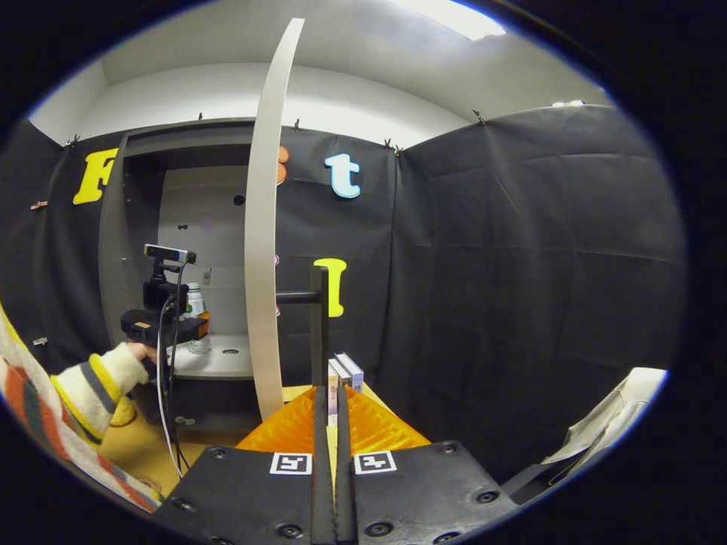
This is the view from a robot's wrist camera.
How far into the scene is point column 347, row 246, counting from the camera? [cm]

94 centimeters.

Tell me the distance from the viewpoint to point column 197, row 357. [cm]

40 centimeters.

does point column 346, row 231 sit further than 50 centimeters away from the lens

Yes.

